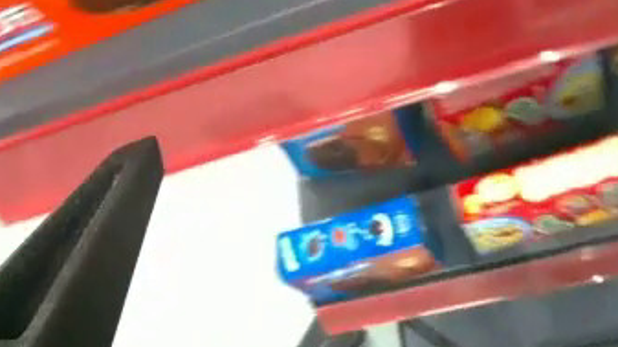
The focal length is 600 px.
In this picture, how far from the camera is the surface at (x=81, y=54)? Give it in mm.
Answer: The surface at (x=81, y=54) sits about 249 mm away.
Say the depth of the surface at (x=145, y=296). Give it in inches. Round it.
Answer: It's 50 in away.
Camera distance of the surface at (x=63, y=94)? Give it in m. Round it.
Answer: I'd estimate 0.24 m.
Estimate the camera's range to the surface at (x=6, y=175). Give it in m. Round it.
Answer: It's about 0.27 m away.
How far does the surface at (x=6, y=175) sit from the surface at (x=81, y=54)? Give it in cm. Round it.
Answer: Close to 7 cm.
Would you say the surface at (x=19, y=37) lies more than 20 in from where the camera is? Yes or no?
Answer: No
